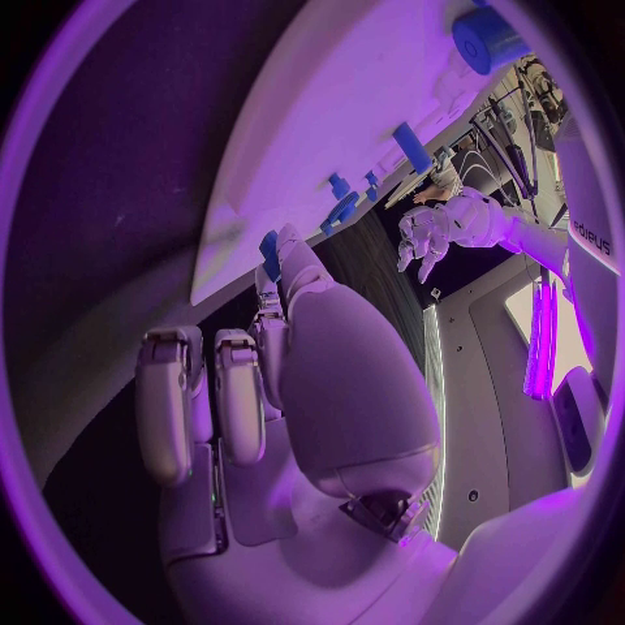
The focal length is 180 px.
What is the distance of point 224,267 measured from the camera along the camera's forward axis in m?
0.155

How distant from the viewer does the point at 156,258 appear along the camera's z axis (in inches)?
2.86

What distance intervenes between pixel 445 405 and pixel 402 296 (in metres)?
1.096

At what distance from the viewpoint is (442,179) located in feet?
3.786

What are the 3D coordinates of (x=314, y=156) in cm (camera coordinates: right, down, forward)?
(0.3, -6.5, 7.9)

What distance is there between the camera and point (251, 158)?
58 mm

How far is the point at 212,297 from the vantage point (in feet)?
0.648

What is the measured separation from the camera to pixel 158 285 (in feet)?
0.296

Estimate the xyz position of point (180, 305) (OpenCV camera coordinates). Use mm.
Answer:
(-119, -5, 139)

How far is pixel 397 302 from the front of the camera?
174.5cm

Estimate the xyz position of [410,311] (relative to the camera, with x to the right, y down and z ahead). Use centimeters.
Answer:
(128.8, 0.1, 198.5)

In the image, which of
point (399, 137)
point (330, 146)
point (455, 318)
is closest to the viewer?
point (330, 146)

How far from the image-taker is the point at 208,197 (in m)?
0.074

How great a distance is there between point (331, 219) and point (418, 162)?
168 mm

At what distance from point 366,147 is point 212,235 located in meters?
0.121

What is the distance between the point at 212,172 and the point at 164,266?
5.5 cm

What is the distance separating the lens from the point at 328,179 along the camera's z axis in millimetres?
120

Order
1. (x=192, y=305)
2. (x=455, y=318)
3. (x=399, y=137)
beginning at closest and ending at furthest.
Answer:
1. (x=399, y=137)
2. (x=192, y=305)
3. (x=455, y=318)

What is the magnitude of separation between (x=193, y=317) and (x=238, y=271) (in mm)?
75

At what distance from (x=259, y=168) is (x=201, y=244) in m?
0.062

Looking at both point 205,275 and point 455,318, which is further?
point 455,318

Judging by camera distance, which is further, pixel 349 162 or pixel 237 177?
pixel 349 162

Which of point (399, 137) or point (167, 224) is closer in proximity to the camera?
point (167, 224)
